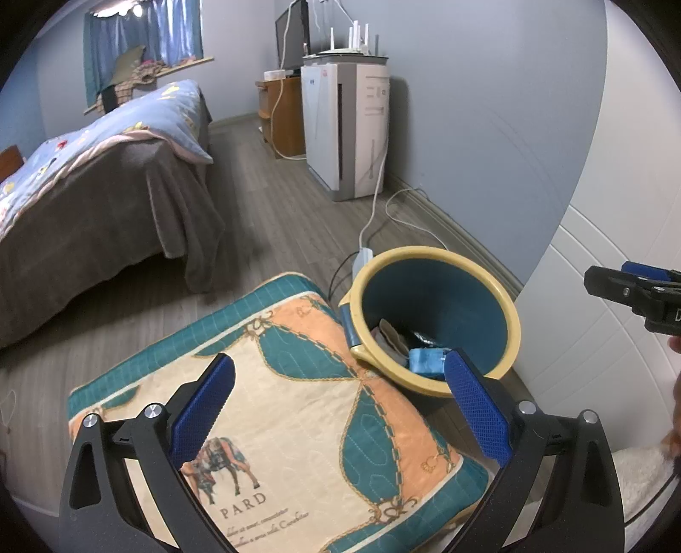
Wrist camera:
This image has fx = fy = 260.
Give me the range from the camera to the spot at (232, 139). Roughly is fine. Tell me briefly.
=> Looks like 1856 millimeters.
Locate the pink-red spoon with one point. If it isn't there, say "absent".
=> absent
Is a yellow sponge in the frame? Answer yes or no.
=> no
At what distance from the camera does the quilted cushion at pixel (298, 408) appear? Roughly is fine. Tell me briefly. If it isn't there, say "absent".
=> Roughly 282 millimeters.
